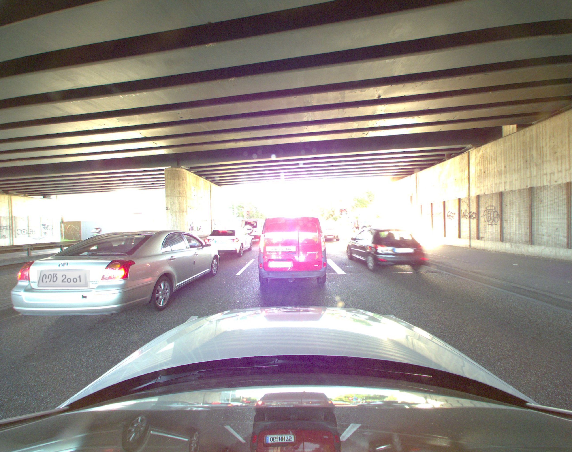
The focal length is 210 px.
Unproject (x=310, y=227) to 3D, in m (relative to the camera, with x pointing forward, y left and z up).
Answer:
(5.27, -0.51, -0.06)

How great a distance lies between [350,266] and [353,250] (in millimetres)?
1126

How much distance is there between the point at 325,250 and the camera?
5164 millimetres

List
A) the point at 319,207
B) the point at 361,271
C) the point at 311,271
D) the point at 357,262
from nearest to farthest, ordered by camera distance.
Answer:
1. the point at 311,271
2. the point at 361,271
3. the point at 357,262
4. the point at 319,207

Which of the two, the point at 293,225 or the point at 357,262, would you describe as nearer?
the point at 293,225

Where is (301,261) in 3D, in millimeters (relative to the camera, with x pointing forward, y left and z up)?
(5196, -286, -885)

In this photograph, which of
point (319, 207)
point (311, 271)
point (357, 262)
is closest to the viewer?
point (311, 271)

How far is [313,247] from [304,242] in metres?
0.26

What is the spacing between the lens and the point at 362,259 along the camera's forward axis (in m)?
8.02

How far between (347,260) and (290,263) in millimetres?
4382

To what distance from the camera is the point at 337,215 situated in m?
78.2

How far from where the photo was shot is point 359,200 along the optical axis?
6801cm

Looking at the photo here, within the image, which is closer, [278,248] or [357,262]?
[278,248]

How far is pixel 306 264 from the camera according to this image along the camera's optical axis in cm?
516

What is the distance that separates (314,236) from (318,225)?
29 centimetres

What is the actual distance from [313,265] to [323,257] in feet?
1.10

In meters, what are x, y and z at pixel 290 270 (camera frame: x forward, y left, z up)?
(5.15, -0.02, -1.10)

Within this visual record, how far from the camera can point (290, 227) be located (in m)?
5.22

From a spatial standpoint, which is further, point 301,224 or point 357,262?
point 357,262

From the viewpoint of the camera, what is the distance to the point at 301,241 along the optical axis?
5184mm

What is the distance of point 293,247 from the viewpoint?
5.19 m

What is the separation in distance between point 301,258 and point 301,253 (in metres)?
0.13

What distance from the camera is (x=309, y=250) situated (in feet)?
17.0
